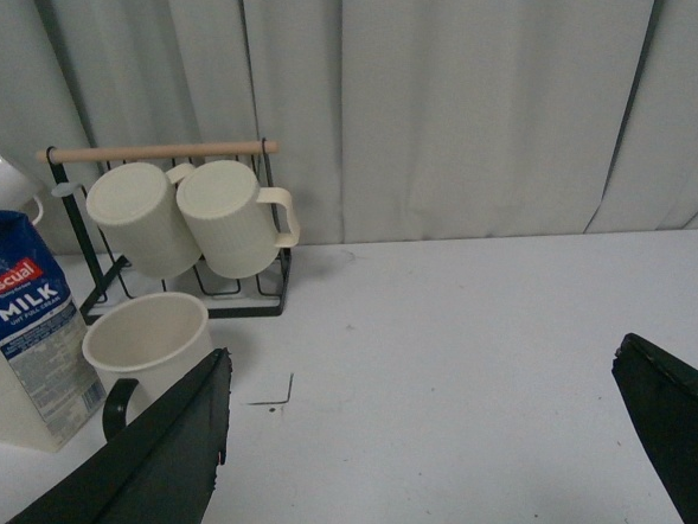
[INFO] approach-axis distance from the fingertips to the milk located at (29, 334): 18.3 centimetres.
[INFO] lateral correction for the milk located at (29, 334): Left.
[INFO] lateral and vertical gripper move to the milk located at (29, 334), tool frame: Left by 25.2 centimetres, then down by 15.6 centimetres.
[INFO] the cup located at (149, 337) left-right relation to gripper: Left.
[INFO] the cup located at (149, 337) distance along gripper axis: 24.8 centimetres.
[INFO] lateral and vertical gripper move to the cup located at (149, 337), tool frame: Left by 20.3 centimetres, then down by 21.3 centimetres.
